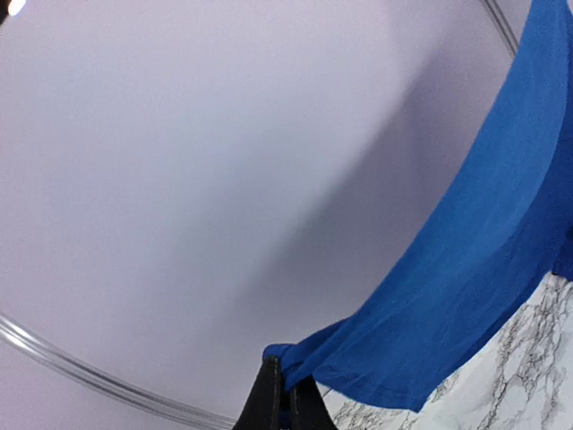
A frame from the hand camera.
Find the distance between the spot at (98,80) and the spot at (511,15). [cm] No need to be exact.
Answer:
approximately 94 cm
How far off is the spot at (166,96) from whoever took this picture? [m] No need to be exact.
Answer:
approximately 0.39 m
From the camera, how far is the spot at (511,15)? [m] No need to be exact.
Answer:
approximately 0.53 m
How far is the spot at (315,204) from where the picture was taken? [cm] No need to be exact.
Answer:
approximately 51 cm
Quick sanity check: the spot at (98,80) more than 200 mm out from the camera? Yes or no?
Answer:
yes
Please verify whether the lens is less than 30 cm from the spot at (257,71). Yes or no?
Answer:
no
